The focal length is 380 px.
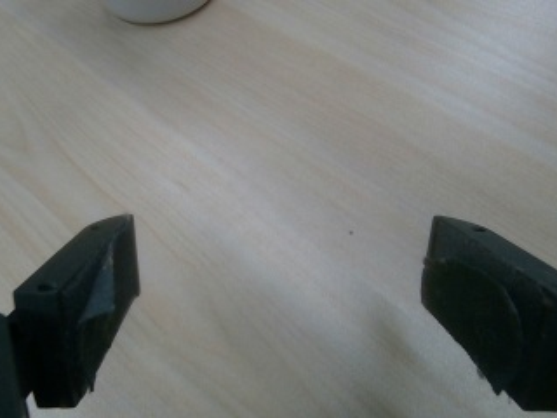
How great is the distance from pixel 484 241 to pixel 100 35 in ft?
0.67

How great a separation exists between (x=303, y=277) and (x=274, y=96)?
0.09 m

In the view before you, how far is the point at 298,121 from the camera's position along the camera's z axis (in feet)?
0.54

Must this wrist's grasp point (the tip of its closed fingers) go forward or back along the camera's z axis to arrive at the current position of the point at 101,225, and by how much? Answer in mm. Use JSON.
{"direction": "back", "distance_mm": 27}

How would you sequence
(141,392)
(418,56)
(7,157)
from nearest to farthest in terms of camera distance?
(141,392) < (7,157) < (418,56)

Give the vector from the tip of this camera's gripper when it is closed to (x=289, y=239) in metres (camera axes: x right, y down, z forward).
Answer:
(0.005, 0.005, 0.026)

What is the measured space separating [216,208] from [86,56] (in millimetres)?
118

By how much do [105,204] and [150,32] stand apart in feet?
0.34

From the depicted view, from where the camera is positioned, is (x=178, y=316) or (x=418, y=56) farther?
(x=418, y=56)

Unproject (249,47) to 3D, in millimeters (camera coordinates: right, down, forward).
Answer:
(-14, -80, 187)

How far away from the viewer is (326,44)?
7.34 inches

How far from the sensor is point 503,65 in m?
0.18

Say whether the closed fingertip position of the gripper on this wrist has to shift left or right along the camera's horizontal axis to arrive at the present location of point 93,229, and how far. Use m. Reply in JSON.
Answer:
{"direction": "left", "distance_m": 0.041}

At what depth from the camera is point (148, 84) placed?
17.7 cm

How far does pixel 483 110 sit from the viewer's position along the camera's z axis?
0.17 m

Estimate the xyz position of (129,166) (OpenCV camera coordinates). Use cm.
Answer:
(-6.3, -1.8, 15.6)

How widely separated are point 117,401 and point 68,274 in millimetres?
71

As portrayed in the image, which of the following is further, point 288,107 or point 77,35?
point 77,35

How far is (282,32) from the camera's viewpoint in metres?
0.19

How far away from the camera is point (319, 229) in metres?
0.14

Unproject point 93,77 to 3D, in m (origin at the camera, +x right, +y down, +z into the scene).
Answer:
(-0.093, -0.066, 0.181)

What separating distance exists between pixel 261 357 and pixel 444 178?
9.5cm

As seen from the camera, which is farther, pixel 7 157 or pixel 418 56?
pixel 418 56

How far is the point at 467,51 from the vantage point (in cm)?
18.1

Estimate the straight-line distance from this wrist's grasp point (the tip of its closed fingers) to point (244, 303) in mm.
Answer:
32

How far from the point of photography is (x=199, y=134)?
0.533 feet

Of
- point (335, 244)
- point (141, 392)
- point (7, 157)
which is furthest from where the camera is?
point (7, 157)
